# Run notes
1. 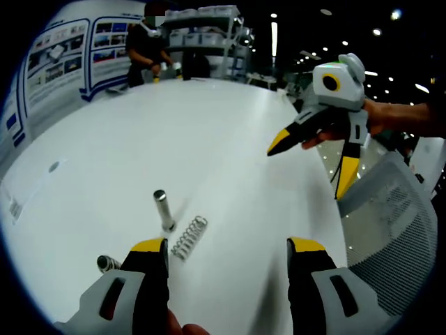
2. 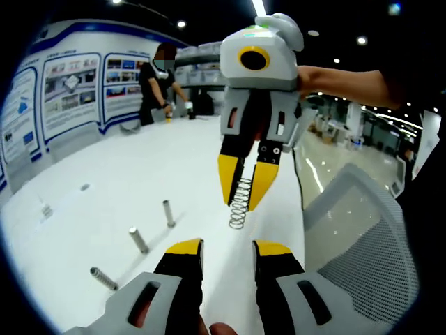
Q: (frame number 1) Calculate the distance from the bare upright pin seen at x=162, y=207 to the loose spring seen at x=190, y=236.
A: 5.0 centimetres
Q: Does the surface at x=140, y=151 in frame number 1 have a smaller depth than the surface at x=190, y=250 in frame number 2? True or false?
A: false
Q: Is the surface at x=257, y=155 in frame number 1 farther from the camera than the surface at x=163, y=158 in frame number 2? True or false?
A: false
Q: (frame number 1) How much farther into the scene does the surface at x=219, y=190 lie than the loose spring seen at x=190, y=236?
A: 5.9 centimetres
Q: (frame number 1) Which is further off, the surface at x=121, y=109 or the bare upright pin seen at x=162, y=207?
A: the surface at x=121, y=109
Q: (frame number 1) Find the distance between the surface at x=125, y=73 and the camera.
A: 152.8 centimetres
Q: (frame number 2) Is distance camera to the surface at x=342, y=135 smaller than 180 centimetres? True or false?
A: false
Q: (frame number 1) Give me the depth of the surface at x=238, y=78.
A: 288.4 centimetres
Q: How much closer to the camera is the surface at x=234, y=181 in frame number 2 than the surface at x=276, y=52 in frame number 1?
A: 425.7 centimetres
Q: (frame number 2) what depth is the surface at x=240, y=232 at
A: 25.4 centimetres
